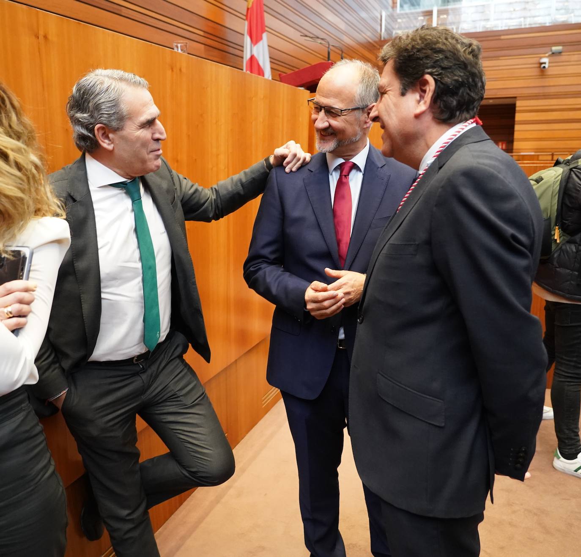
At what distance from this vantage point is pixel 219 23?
384 centimetres

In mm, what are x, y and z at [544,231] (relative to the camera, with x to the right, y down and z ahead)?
(1326, -247, 2812)

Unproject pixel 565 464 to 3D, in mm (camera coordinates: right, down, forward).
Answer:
(1517, 1024, 2971)

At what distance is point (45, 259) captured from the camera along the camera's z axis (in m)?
1.22

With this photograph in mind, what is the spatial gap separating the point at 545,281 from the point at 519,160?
129 inches

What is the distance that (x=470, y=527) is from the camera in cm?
133

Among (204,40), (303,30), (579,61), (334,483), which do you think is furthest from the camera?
(579,61)

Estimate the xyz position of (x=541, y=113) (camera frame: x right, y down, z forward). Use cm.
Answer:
(384, -251, 824)

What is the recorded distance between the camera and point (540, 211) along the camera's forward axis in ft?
3.98

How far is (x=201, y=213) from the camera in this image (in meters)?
2.10

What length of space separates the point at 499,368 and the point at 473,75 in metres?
0.66

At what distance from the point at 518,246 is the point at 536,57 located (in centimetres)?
833

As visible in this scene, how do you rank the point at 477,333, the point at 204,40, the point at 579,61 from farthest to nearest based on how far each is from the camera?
the point at 579,61, the point at 204,40, the point at 477,333

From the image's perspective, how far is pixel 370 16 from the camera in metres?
7.62

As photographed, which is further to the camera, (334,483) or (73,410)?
(334,483)

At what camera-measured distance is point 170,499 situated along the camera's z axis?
2.52m

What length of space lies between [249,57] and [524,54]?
19.6 ft

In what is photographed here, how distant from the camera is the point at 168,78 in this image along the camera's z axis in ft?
7.01

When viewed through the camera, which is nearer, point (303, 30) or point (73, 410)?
point (73, 410)

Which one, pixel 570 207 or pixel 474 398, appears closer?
pixel 474 398

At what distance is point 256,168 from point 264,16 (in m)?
2.42

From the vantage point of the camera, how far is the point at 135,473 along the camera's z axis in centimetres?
189

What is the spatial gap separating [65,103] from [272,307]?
6.43 ft
